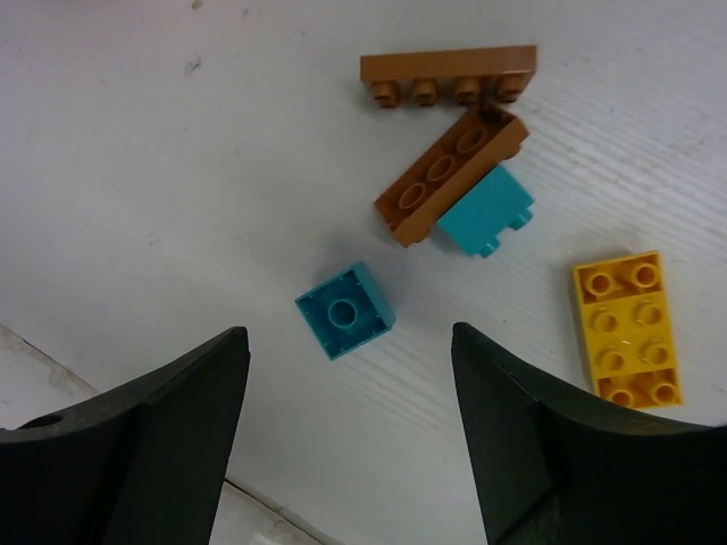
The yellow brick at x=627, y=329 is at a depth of 6.8 inches.
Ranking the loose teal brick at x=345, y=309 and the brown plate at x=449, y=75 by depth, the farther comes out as the loose teal brick.
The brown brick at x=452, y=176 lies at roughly 6.9 inches from the camera.
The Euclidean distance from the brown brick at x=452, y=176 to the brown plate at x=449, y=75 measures 1.4 inches.
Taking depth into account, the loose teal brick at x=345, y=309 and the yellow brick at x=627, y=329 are 4.5 inches apart.
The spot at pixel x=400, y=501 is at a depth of 8.9 inches.
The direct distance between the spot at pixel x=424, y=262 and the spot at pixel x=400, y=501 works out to 4.8 inches.
